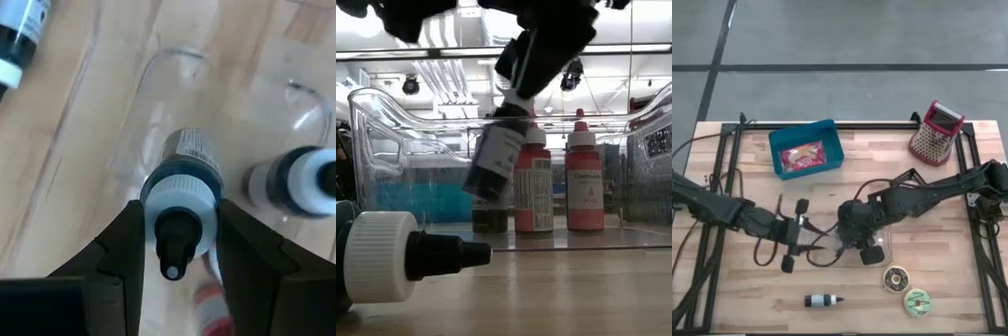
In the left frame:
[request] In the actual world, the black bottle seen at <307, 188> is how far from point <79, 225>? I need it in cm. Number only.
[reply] 16.2
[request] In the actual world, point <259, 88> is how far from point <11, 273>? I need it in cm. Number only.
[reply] 23.3
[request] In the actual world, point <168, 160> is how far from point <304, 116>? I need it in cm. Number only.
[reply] 15.1
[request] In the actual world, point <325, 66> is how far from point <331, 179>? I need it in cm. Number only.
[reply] 14.7
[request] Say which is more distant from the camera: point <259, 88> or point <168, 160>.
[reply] point <259, 88>
